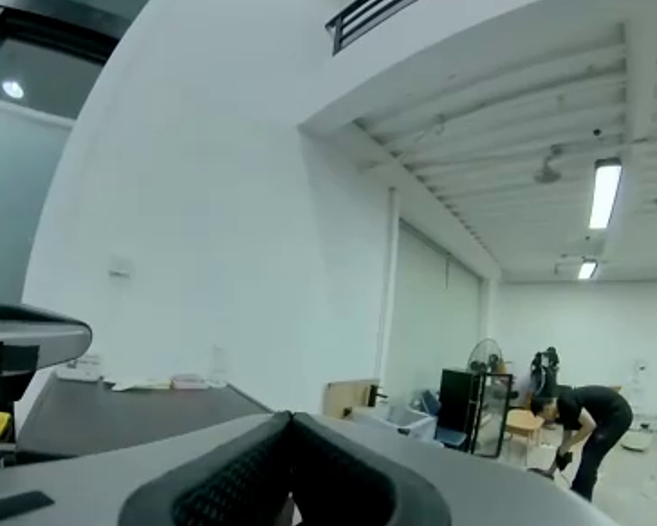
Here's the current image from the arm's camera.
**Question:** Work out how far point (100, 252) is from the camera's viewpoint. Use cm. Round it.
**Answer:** 93 centimeters.

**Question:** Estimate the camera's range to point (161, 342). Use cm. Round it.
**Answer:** 108 centimeters.

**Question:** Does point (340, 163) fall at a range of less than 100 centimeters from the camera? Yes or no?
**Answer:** No.

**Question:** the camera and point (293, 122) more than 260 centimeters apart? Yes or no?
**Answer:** No.

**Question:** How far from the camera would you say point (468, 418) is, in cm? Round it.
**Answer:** 259 centimeters.

